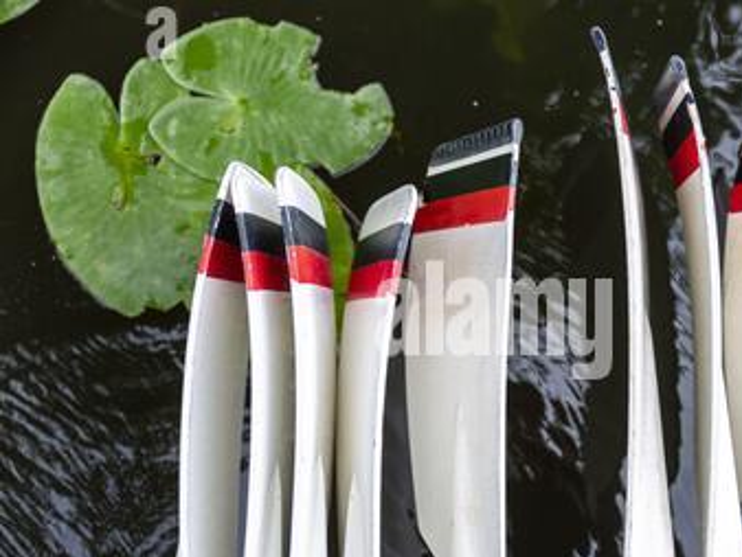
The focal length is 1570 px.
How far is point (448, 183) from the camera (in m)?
1.557
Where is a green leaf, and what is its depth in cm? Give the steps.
Pixel: (119, 194)
Opposite edges: (86, 77), (152, 308)
Size in the image = √((152 - 86)² + (308 - 77)²) = 240 px
Real size ≈ 26.0 cm
Depth = focal length · real size / size in the image = 1570 · 26.0 / 240 = 170.1 cm
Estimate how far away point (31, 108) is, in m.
1.778
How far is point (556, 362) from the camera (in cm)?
174.2
